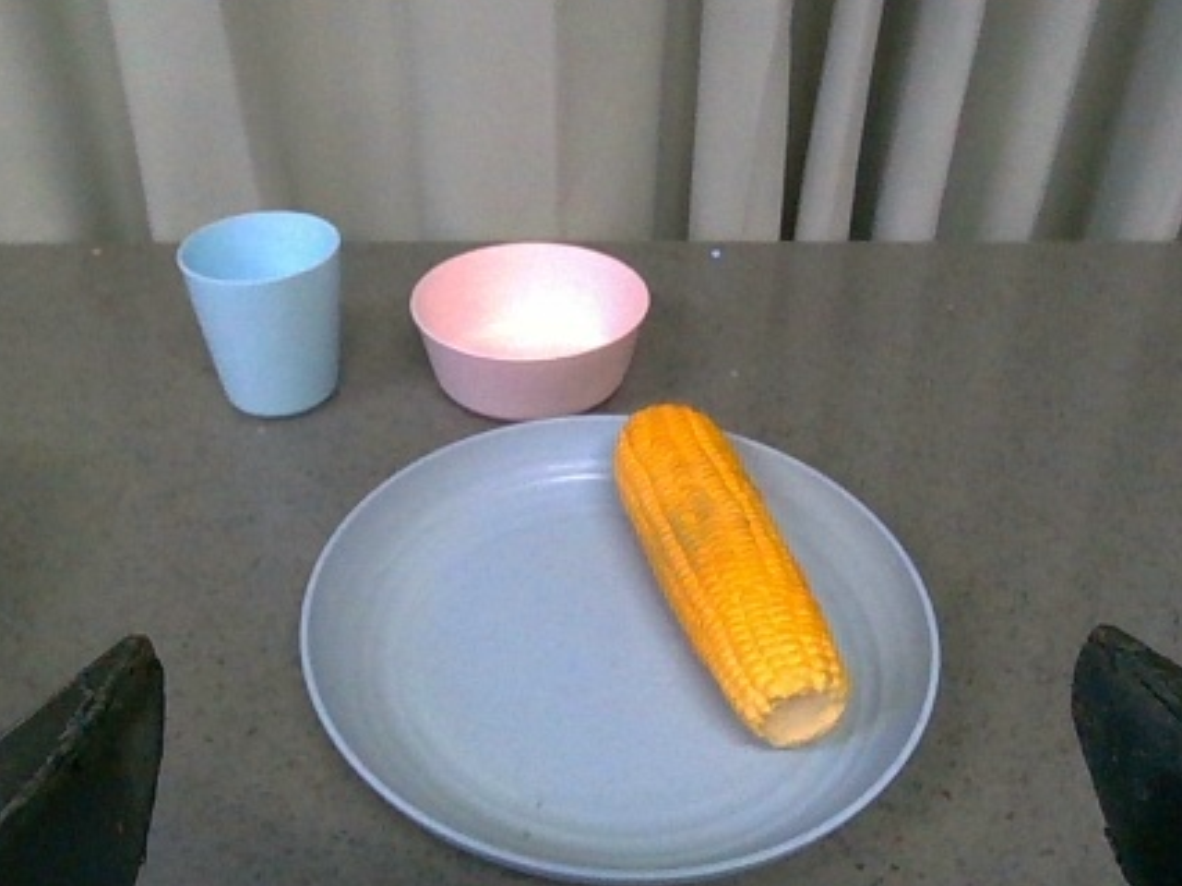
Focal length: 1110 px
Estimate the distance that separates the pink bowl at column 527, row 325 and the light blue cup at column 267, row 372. roughly 0.149 metres
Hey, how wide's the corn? roughly 0.047 metres
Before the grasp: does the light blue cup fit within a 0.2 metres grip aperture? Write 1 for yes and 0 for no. 1
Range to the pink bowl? roughly 0.607 metres
